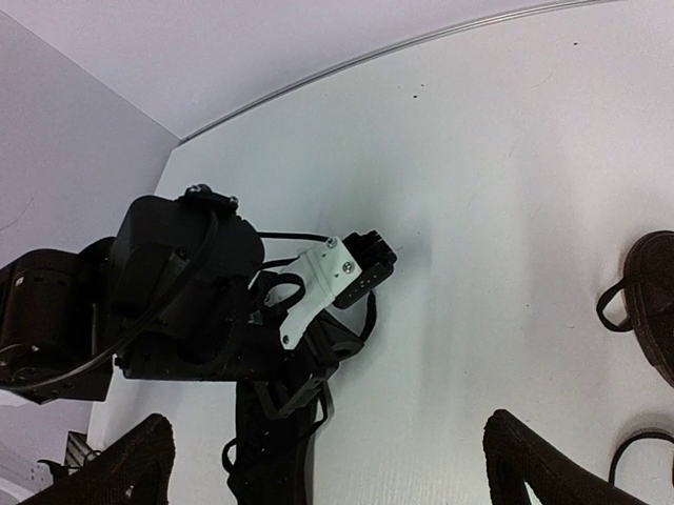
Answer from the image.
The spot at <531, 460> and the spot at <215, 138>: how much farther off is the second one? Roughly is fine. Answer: 62 centimetres
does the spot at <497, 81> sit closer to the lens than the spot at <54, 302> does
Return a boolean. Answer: false
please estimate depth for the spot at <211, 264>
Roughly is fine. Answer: 16 centimetres
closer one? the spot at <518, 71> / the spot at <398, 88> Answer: the spot at <518, 71>
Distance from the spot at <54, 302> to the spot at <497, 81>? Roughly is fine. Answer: 46 centimetres
